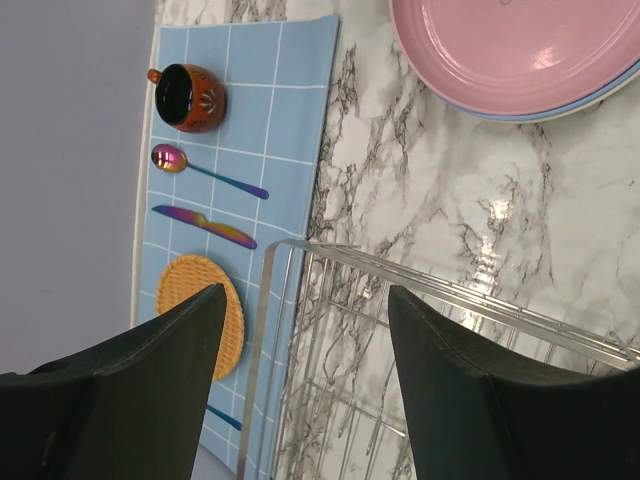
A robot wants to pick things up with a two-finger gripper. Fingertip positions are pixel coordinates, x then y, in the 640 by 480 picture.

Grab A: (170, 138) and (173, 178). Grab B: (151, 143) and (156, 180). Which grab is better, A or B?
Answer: A

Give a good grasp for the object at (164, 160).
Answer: [[171, 179], [173, 138]]

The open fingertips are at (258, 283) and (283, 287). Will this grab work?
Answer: Yes

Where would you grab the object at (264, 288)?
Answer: [[254, 275], [290, 287]]

